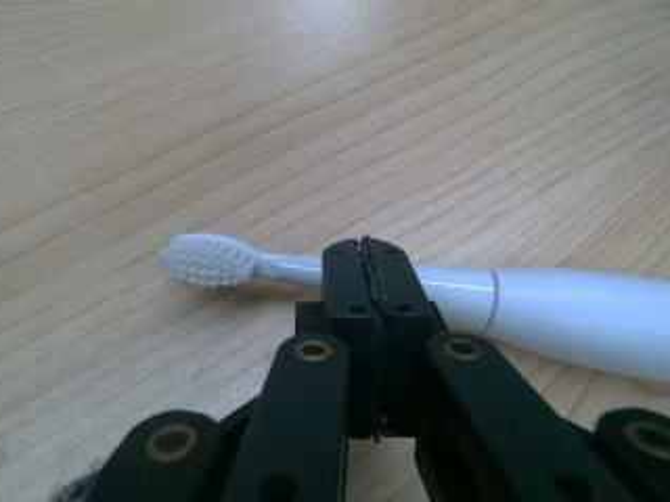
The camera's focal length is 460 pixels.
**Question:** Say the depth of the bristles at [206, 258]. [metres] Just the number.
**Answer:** 0.110

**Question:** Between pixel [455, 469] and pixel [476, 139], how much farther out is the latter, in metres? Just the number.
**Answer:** 0.088

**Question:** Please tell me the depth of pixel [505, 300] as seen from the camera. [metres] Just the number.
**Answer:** 0.114

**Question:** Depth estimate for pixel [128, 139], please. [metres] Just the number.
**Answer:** 0.146

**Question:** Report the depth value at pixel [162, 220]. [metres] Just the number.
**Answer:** 0.133

